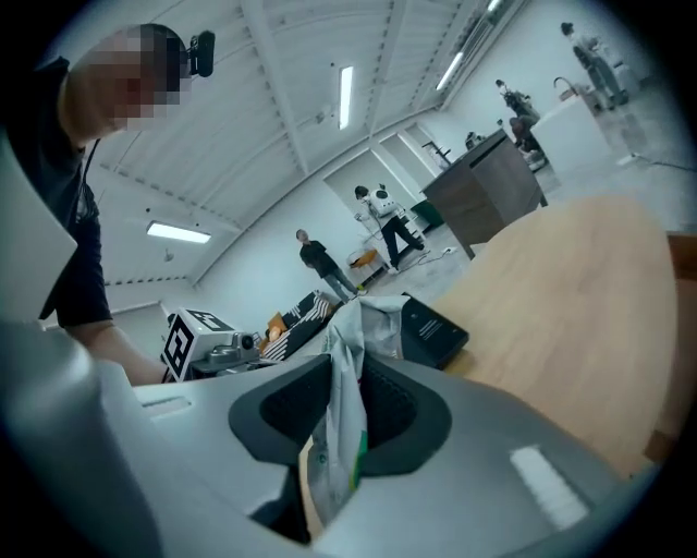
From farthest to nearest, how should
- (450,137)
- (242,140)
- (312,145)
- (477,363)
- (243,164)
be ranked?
1. (450,137)
2. (312,145)
3. (243,164)
4. (242,140)
5. (477,363)

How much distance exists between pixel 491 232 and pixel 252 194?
11.881 ft

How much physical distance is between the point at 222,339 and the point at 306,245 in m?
2.712

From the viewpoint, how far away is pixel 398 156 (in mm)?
3609

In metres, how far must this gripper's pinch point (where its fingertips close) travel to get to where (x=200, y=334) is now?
0.131

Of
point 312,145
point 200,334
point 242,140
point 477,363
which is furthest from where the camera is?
point 312,145

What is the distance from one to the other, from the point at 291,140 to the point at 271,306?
3.269 metres

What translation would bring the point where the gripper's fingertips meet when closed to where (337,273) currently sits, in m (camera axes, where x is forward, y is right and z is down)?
(2.681, -0.137, -0.076)

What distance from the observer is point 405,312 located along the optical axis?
350mm

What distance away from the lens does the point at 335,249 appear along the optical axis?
11.514 feet

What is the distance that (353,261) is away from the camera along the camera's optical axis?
3238mm

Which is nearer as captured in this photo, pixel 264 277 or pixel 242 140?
pixel 242 140

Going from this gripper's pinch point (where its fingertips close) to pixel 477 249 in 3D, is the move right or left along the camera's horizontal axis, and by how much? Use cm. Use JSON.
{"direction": "right", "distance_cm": 122.5}

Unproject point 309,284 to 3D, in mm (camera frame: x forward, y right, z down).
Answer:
(3498, -769, 230)

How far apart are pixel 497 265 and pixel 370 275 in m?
3.175

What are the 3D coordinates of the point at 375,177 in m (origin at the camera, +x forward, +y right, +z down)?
(3.604, 0.716, -2.343)

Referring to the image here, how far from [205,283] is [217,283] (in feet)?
1.257

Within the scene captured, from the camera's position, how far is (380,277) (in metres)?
3.219

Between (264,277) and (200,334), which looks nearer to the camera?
(200,334)

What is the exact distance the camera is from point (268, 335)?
3363 millimetres

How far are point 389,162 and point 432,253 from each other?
9.205 feet

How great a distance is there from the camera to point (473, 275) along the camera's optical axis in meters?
0.396

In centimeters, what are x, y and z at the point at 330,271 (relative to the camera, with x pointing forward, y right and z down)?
(273.3, -25.0, -4.0)

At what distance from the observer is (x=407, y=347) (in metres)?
0.284

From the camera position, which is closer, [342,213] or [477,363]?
[477,363]

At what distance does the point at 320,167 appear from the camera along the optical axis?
3.236 meters

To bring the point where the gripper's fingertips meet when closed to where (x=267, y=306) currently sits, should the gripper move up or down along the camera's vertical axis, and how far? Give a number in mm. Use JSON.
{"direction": "down", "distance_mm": 676}
